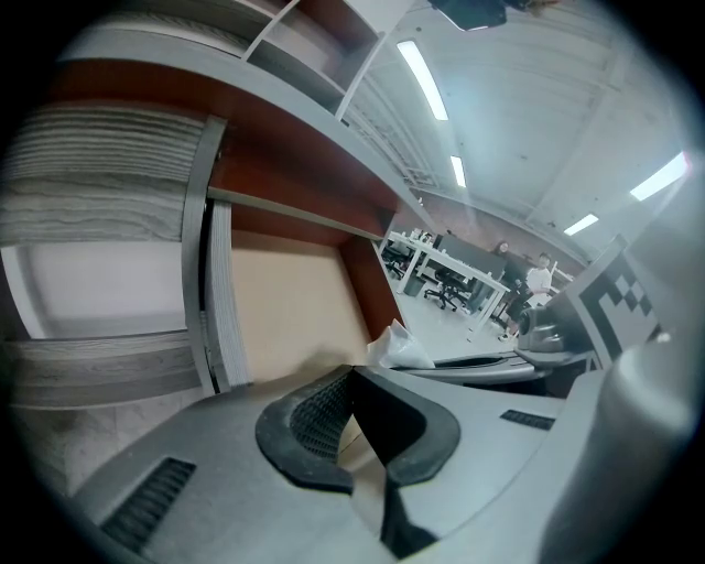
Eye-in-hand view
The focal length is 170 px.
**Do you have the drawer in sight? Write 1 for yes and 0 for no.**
1

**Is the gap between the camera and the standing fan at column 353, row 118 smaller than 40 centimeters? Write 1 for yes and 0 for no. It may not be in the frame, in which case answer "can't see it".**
can't see it

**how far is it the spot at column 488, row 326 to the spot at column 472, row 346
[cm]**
163.6 centimeters

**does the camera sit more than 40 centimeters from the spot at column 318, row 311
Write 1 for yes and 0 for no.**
0

